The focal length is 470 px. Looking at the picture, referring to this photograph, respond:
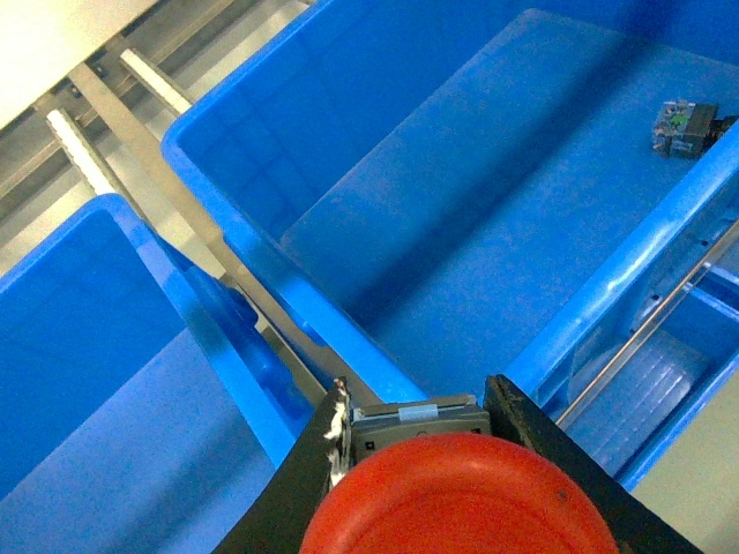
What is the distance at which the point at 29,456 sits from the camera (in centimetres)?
43.1

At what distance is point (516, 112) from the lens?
467 mm

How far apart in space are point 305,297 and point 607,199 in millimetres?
290

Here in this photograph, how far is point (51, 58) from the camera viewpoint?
2.518 ft

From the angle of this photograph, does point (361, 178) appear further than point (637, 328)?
Yes

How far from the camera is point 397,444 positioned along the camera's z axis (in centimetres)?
6.9

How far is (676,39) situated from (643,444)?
55.5cm

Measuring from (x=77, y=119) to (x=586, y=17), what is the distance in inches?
31.53

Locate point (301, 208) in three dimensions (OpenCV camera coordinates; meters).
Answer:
(-0.079, -0.083, 0.476)

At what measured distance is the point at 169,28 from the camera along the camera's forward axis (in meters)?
0.844

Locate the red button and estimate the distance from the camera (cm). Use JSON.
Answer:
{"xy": [462, 502], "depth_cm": 6.0}

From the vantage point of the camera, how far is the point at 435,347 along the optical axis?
37.9 centimetres

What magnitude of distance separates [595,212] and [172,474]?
42.5 cm

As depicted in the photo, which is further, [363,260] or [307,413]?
[363,260]

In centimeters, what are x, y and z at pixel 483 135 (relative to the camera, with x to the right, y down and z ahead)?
(10.3, -15.5, 46.6)

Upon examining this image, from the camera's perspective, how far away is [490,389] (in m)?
0.093

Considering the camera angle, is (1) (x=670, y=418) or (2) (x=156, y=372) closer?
(2) (x=156, y=372)

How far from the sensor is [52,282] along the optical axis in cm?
34.8
